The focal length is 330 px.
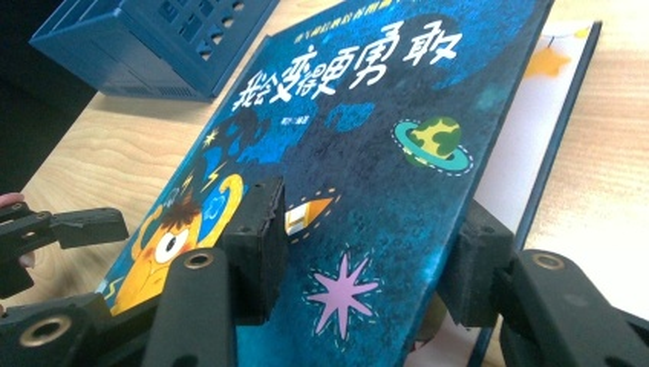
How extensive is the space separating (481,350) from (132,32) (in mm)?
266

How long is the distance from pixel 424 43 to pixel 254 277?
11.5 cm

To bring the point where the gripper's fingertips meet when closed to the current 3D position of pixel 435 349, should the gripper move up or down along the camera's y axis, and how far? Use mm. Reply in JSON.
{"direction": "down", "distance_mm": 44}

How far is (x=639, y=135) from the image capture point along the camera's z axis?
0.12 meters

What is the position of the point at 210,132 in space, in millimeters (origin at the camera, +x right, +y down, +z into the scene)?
(-81, -36, 238)

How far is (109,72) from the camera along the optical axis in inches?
13.09

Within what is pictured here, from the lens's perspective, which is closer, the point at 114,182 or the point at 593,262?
the point at 593,262

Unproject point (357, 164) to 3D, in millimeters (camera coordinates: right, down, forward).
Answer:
(11, -6, 110)

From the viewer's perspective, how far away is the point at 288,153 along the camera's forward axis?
0.16 metres

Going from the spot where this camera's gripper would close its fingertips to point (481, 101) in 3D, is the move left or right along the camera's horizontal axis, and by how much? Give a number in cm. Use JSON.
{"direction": "right", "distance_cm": 3.4}

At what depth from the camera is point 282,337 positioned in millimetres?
87

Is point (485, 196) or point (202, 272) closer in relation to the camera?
point (202, 272)

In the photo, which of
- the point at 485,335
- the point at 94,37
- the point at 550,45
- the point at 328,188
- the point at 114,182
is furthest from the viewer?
the point at 114,182

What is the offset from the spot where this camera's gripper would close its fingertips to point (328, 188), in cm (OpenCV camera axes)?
(-0.7, -0.5, 0.1)

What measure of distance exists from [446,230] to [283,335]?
1.95 inches

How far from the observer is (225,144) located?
0.21 m

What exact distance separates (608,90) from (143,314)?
6.63 inches

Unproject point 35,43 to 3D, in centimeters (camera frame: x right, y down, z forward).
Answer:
(-30.7, -14.9, 35.3)

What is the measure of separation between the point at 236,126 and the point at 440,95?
0.15 m

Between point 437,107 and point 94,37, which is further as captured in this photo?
point 94,37

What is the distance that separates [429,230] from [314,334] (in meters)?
0.04

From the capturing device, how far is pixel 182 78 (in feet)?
0.85

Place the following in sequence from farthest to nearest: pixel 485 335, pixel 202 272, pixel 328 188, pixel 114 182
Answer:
1. pixel 114 182
2. pixel 328 188
3. pixel 485 335
4. pixel 202 272

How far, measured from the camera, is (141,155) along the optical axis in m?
0.30

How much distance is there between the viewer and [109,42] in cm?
25.9

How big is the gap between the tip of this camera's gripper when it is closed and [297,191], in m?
0.02

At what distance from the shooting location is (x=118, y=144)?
1.100 feet
